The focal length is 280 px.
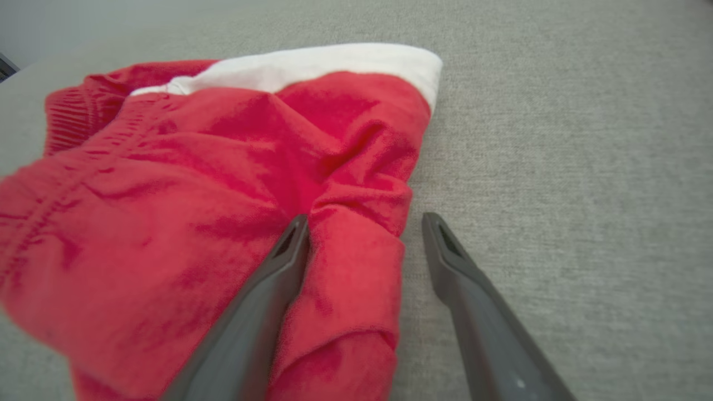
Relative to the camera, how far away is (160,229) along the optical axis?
0.084m

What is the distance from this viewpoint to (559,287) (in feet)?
0.282

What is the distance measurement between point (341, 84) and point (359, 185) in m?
0.040

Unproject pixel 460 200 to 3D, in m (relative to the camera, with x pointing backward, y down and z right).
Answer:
(-0.107, 0.000, 0.041)

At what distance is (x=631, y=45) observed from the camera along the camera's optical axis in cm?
13.9

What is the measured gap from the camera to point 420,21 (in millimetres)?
186

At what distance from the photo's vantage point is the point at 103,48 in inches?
11.67

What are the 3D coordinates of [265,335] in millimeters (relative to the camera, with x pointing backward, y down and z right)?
(-66, 33, -22)

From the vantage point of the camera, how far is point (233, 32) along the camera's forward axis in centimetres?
23.5

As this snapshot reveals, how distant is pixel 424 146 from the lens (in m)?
0.123

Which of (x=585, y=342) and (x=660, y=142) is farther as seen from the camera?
(x=660, y=142)

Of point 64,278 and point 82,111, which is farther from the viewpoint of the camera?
point 82,111

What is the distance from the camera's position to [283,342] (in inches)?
2.84

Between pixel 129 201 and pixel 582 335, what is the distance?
0.481 feet

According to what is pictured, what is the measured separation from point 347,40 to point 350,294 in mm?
175

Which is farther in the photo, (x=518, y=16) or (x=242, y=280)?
(x=518, y=16)

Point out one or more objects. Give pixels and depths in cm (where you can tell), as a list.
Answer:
- white band (334, 63)
- garment (195, 167): 9.6 cm

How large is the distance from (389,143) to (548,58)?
11.8 centimetres
